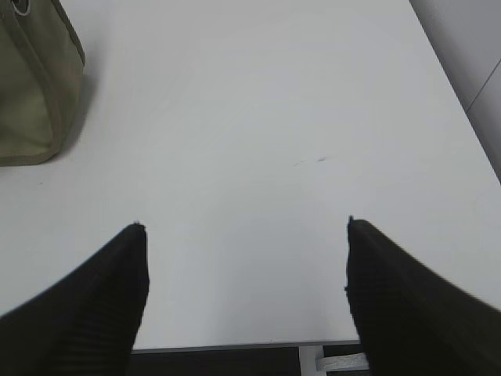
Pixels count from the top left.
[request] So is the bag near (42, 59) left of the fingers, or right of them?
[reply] Looks like left.
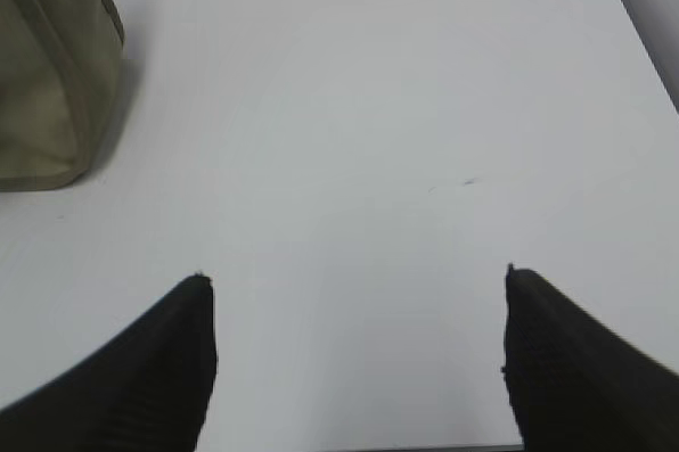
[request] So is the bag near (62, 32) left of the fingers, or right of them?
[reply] Looks like left.
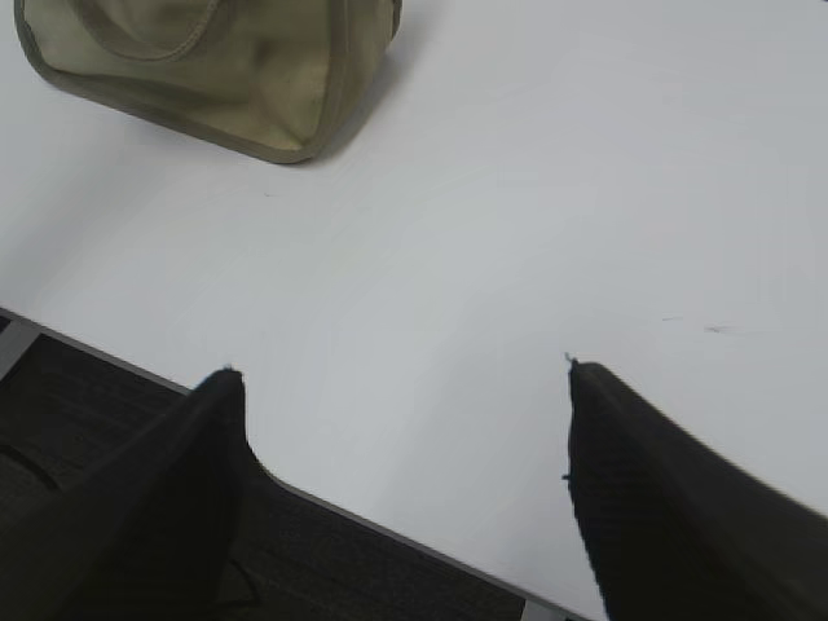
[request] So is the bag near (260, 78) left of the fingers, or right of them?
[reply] Looks like left.
